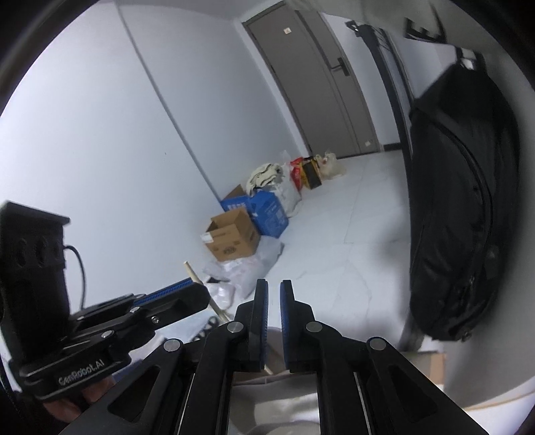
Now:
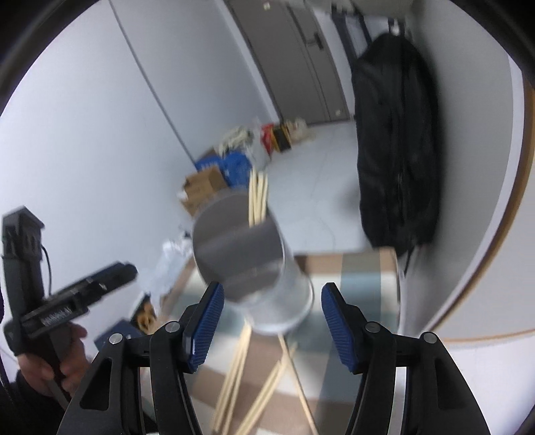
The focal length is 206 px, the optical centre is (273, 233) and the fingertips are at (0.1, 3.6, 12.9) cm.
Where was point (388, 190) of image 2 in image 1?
[453, 290]
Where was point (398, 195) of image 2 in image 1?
[463, 295]
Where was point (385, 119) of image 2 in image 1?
[474, 217]
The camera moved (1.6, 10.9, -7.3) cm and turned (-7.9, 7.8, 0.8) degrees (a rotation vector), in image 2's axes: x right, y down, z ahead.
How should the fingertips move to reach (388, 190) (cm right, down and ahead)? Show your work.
Same point in image 1: (453, 290)
Lens distortion: too large to triangulate
Estimated depth ≈ 29.3 cm
Right of the camera ≈ 18.7 cm
Down from the camera ≈ -6.9 cm
Offset = (right, down, depth) - fingertips = (18.7, -6.9, 29.3) - (0.1, 3.6, 12.9) = (18.6, -10.5, 16.4) cm
Between the fingers? no
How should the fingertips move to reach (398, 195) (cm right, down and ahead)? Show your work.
Same point in image 1: (463, 295)
Lens distortion: too large to triangulate
Estimated depth ≈ 28.2 cm
Right of the camera ≈ 20.1 cm
Down from the camera ≈ -6.0 cm
Offset = (right, down, depth) - fingertips = (20.1, -6.0, 28.2) - (0.1, 3.6, 12.9) = (20.0, -9.6, 15.3) cm
Between the fingers? no
